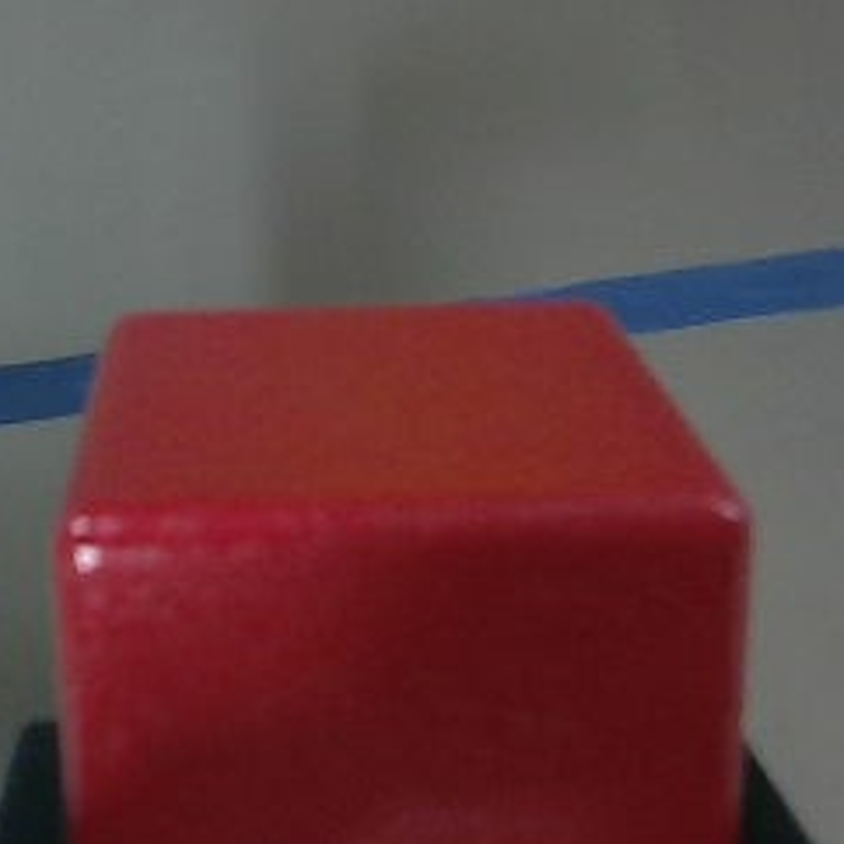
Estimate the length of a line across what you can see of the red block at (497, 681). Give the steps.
Actual size ≈ 4.8 cm
Opposite edges: (64, 681), (737, 681)
Size in pixels = 737 - 64 = 673 px
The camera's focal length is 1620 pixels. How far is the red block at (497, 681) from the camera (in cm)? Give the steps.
Distance from the camera = focal length · actual size / size in pixels = 1620 · 4.8 / 673 = 11.6 cm
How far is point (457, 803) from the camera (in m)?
0.118
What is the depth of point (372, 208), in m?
0.268
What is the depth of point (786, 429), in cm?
27.3
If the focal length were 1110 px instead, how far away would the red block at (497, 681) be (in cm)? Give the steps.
Distance from the camera = focal length · actual size / size in pixels = 1110 · 4.8 / 673 = 7.9 cm
